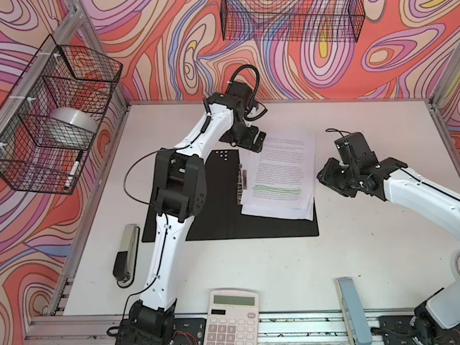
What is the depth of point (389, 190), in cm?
61.9
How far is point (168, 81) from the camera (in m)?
1.204
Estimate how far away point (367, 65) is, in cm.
117.6
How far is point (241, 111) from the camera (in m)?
0.816
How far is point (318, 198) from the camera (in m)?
0.979
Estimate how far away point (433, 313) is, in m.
0.639
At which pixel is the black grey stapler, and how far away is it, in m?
(124, 266), 0.798 m
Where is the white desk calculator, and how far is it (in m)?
(233, 315), 0.755 m
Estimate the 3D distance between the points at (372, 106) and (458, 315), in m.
0.796
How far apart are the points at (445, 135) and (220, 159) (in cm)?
82.7
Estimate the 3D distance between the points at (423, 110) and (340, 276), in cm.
73.0
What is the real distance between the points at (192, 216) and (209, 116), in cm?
21.6
